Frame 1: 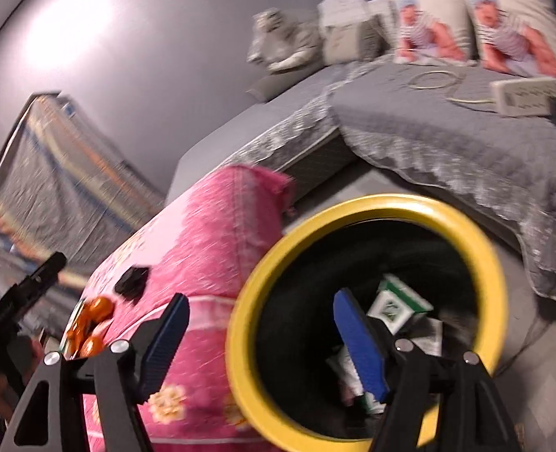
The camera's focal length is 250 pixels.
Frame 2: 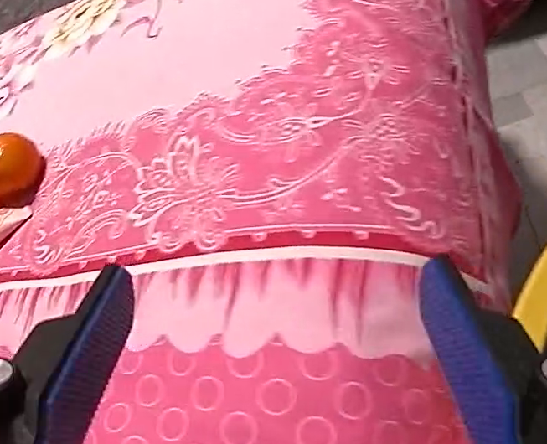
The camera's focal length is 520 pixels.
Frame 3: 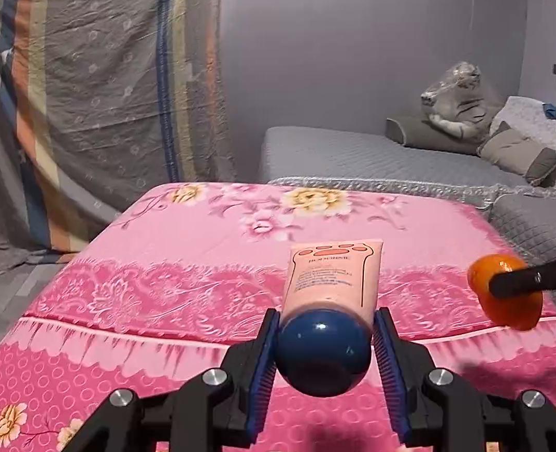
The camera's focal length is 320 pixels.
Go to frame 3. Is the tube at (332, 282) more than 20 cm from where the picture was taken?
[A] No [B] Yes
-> A
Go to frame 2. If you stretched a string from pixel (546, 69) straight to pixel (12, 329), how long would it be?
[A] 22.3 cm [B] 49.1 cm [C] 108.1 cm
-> C
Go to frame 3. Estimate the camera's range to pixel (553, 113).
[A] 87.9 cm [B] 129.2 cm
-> B
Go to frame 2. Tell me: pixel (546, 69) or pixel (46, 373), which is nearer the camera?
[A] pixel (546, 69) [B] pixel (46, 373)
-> B
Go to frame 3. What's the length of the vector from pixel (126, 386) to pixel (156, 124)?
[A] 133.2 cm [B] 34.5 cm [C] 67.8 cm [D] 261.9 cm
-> A
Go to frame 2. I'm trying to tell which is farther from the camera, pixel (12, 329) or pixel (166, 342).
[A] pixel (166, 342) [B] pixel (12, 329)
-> B
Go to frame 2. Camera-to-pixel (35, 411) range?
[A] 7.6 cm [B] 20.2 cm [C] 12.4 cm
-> A
